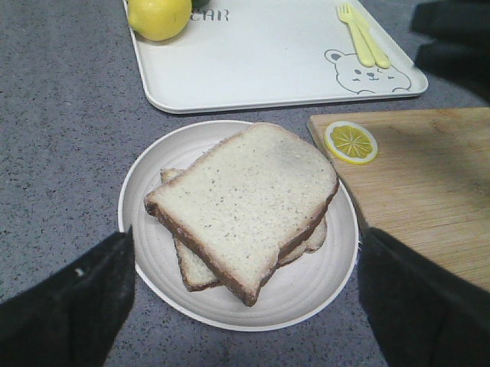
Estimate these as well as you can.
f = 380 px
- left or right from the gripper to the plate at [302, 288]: Right.
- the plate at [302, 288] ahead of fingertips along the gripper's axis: 15.1 centimetres.
